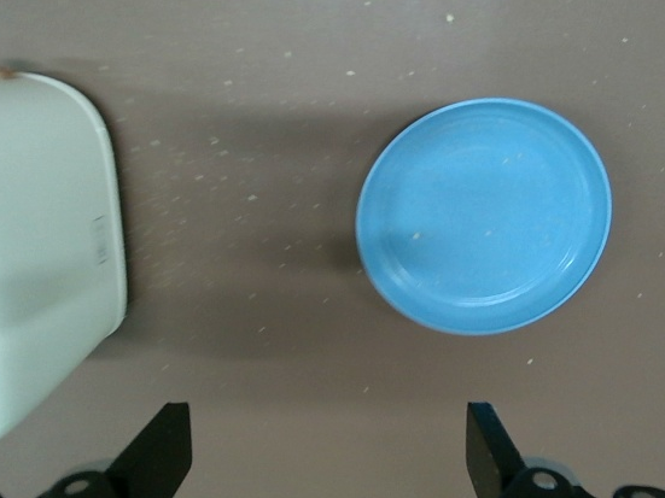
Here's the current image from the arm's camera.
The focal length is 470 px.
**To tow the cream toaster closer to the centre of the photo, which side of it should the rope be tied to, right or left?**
right

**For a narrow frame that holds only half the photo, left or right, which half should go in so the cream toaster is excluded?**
right

